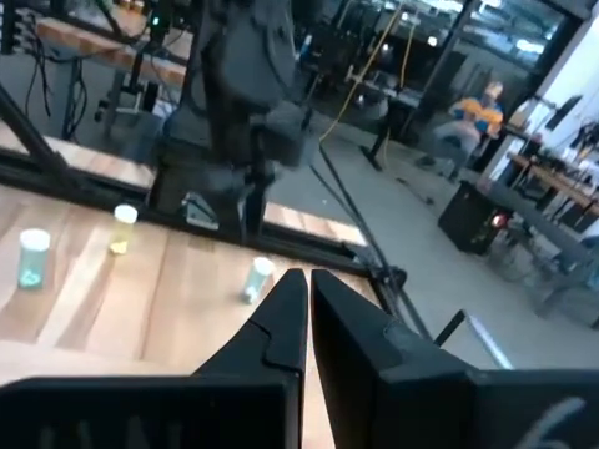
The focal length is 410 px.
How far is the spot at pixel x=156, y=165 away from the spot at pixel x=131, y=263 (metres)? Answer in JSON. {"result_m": 0.15}
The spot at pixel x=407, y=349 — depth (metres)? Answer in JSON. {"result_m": 0.07}
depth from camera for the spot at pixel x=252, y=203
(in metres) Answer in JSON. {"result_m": 0.45}
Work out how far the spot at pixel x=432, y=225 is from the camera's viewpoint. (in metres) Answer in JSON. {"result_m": 3.60}
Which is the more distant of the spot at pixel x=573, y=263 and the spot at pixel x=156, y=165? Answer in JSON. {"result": "spot at pixel x=573, y=263"}
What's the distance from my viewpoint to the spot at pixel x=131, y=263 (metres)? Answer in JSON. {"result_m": 0.51}
